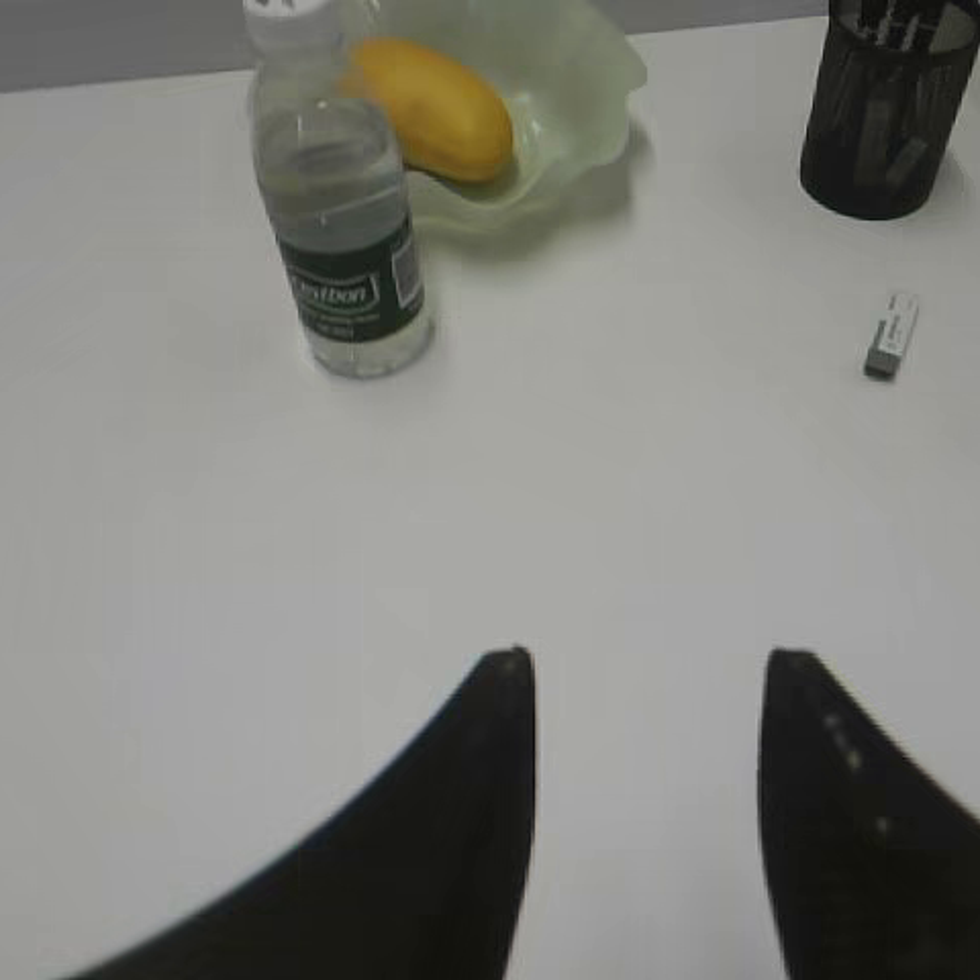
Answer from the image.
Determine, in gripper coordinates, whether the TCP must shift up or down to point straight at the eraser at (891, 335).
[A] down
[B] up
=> [A]
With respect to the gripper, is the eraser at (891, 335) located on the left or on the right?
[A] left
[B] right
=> [B]
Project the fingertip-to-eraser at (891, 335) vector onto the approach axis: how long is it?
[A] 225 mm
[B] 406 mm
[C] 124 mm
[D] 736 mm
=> [B]
